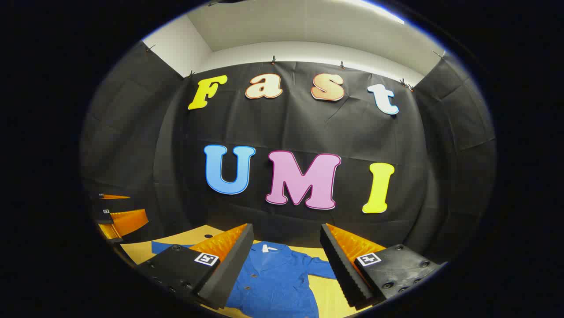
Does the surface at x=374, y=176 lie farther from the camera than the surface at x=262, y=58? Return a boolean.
False
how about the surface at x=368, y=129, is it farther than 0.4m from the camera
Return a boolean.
True
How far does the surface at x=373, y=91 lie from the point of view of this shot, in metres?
0.679m
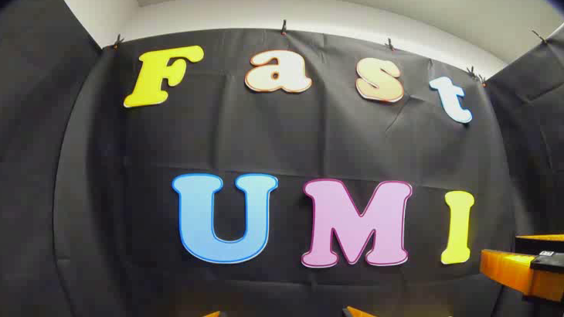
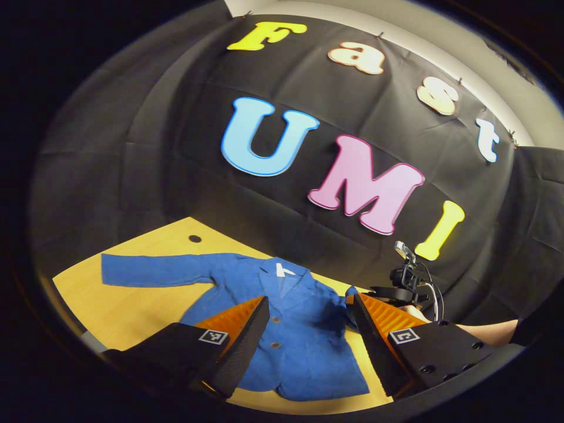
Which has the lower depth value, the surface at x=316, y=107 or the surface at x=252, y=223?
The surface at x=316, y=107
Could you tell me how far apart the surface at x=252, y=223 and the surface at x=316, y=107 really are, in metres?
0.516m
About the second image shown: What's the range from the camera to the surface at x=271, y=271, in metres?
0.657m
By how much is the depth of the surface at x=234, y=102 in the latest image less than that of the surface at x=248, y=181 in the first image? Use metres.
0.211m
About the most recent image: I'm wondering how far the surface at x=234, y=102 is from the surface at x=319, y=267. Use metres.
0.784m
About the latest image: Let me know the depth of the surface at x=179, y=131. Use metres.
0.598m
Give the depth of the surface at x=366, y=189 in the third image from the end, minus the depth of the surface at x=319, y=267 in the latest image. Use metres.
-0.106m
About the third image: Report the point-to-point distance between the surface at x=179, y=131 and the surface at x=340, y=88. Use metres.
0.616m
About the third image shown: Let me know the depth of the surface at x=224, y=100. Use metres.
0.540m
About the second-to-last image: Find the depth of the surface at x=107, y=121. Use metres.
0.728m
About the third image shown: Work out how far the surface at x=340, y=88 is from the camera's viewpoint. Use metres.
0.485m
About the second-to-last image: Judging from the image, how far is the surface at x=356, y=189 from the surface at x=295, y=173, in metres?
0.194m
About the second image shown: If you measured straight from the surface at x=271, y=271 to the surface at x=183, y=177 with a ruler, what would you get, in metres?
0.418m
